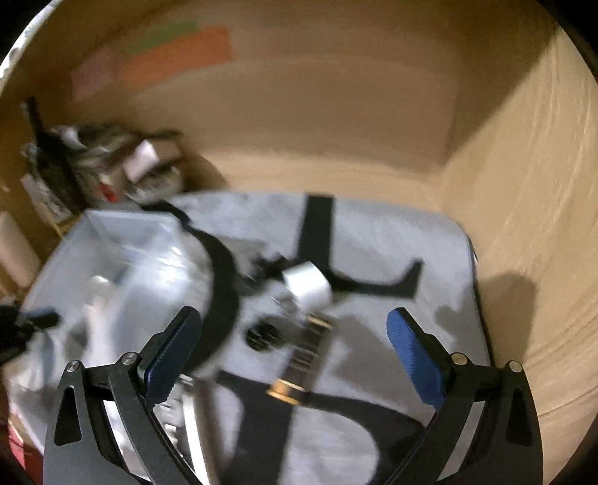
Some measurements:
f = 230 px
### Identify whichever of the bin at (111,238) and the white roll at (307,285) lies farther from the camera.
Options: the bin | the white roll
the bin

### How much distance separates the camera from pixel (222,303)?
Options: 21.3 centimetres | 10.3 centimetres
21.3 centimetres

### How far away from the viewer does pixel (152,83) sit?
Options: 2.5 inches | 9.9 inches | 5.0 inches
9.9 inches

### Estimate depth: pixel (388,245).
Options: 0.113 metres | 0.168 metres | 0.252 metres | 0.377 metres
0.252 metres

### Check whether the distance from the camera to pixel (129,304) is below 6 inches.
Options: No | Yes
No

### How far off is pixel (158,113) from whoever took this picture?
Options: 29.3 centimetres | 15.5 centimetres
29.3 centimetres

